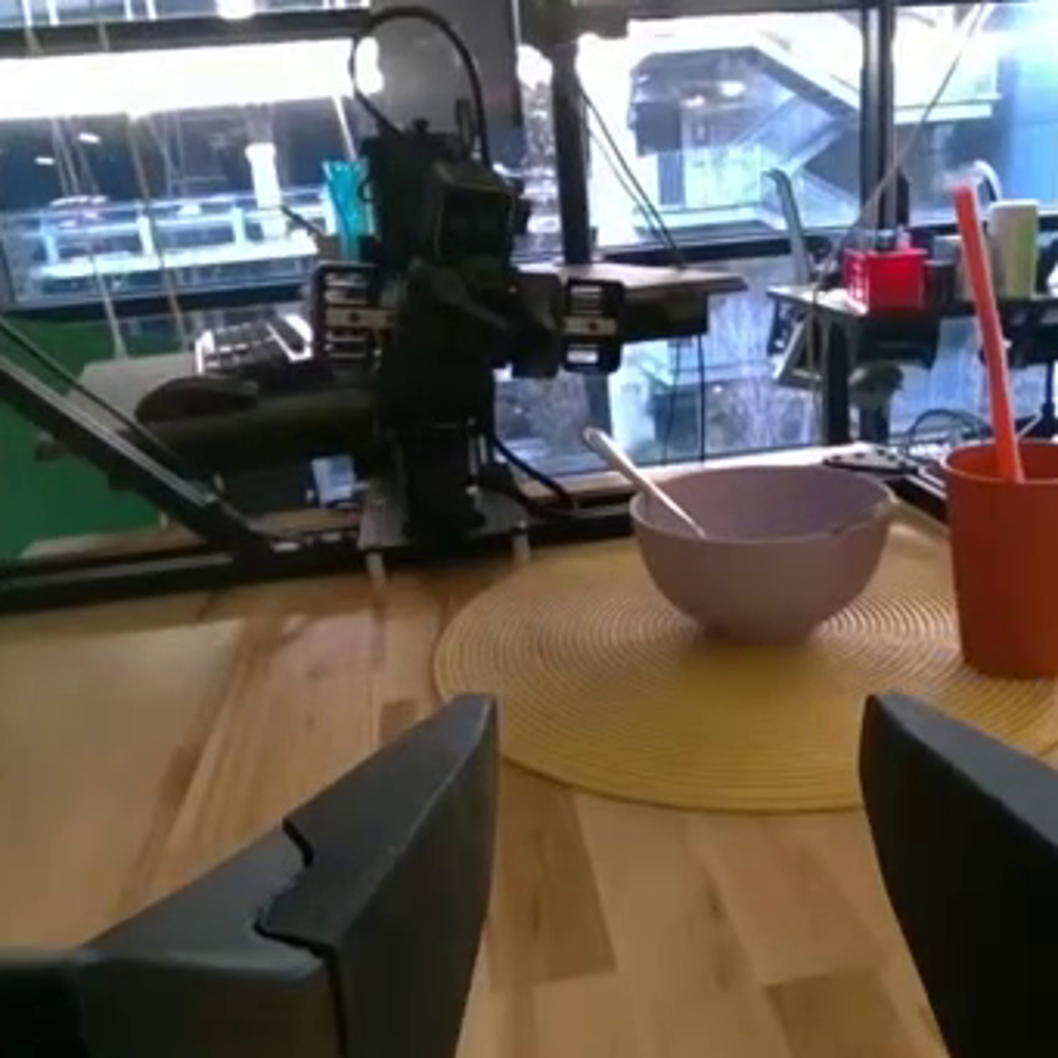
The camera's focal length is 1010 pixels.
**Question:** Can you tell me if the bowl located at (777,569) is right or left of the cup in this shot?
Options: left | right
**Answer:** left

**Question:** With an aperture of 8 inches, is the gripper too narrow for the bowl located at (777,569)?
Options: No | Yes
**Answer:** No

